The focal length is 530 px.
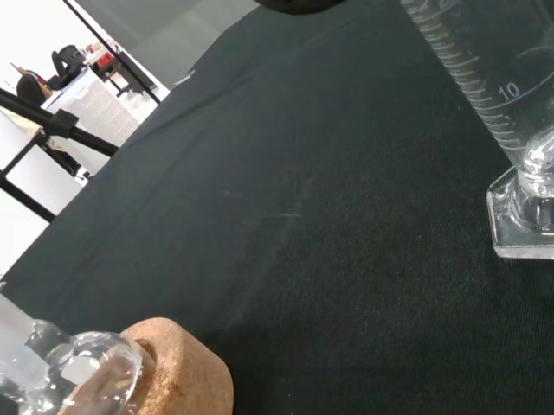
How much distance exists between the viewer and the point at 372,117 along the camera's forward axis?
0.31 metres

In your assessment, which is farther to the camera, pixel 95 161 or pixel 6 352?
pixel 95 161

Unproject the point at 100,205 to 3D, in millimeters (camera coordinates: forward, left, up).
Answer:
(586, 197, 3)

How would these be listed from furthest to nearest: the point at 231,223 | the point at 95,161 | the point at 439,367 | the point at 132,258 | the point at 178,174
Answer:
the point at 95,161, the point at 178,174, the point at 132,258, the point at 231,223, the point at 439,367

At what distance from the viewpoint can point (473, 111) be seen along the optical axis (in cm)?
24.4

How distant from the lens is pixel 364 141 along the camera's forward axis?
29.2cm

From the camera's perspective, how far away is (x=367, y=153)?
279 mm

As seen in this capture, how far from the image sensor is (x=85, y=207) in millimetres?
623

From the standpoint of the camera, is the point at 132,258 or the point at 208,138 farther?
the point at 208,138

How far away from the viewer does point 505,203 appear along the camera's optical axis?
178 mm

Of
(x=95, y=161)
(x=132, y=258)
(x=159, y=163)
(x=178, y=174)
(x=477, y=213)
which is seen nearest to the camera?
(x=477, y=213)

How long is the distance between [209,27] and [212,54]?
1308 mm

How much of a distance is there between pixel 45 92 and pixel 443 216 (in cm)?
322.7

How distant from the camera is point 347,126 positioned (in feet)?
1.05

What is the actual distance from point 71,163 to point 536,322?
3.43 m

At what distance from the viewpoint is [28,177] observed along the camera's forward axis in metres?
2.83

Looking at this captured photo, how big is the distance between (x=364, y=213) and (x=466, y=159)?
0.05 meters

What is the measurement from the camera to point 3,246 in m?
2.15

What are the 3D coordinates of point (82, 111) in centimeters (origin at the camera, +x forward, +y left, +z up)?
(254.2, 93.8, 46.1)

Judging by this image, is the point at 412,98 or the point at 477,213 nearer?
the point at 477,213

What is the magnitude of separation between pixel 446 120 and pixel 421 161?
0.092 ft

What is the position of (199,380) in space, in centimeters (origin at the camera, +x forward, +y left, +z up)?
(19.1, 2.9, -6.2)

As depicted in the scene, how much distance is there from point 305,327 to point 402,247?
49mm
